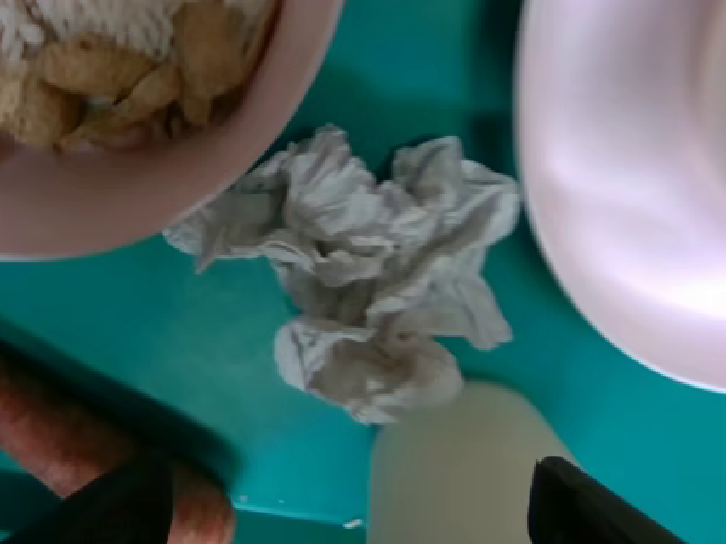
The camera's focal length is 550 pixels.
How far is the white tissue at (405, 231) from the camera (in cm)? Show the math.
True size ≈ 6.5 cm
Opposite edges: (275, 341), (484, 166)
Size in the image = √((484 − 275)² + (341 − 166)²) = 273 px
Depth = focal length × true size / size in the image = 550 × 6.5 / 273 = 13.1 cm
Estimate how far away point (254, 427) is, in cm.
17.9
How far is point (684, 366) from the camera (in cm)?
16.0
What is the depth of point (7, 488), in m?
0.179
